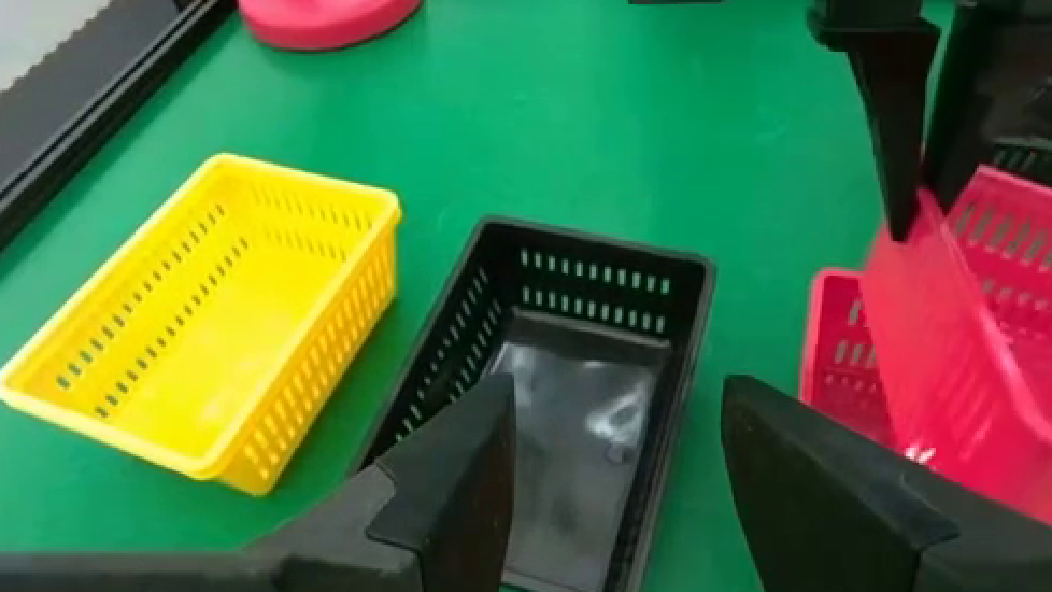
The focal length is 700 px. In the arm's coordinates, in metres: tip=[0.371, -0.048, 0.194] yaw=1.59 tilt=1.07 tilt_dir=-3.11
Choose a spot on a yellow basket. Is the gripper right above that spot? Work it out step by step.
Yellow basket: pixel (188, 360)
Spot straight below the gripper: below the picture
Offset right in the picture ≈ -0.198 m
Offset up in the picture ≈ 0.144 m
Picture right, in the arm's axes = (cos(yaw), sin(yaw)) = (cos(1.59), sin(1.59)) = (-0.019, 1.000)
Picture up, in the arm's axes = (-sin(yaw), cos(yaw)) = (-1.000, -0.019)
Move = offset right × picture right + offset up × picture up = -0.198 × (-0.019, 1.000) + 0.144 × (-1.000, -0.019) = (-0.140, -0.201) m
Target = tip + move = (0.371, -0.048) + (-0.140, -0.201) = (0.231, -0.249) m
Length of the move = √((-0.140)² + (-0.201)²) = 0.245 m
Lined up (within 0.02 m)? 0.245 ≥ 0.02, so no
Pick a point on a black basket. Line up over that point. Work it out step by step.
Black basket: pixel (571, 308)
Spot straight below the gripper: below the picture
Offset right in the picture ≈ -0.007 m
Offset up in the picture ≈ 0.165 m
Picture right, in the arm's axes = (cos(yaw), sin(yaw)) = (cos(1.59), sin(1.59)) = (-0.019, 1.000)
Picture up, in the arm's axes = (-sin(yaw), cos(yaw)) = (-1.000, -0.019)
Move = offset right × picture right + offset up × picture up = -0.007 × (-0.019, 1.000) + 0.165 × (-1.000, -0.019) = (-0.165, -0.010) m
Target = tip + move = (0.371, -0.048) + (-0.165, -0.010) = (0.206, -0.058) m
Length of the move = √((-0.165)² + (-0.010)²) = 0.165 m
Lined up already (within 0.02 m)? 0.165 ≥ 0.02, so no
